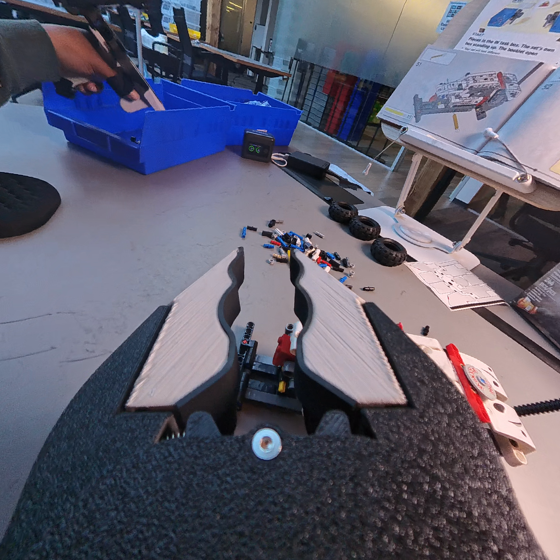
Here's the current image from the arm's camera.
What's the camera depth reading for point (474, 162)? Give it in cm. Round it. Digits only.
38
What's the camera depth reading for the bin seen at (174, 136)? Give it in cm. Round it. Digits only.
46
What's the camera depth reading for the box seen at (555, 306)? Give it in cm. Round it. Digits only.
37
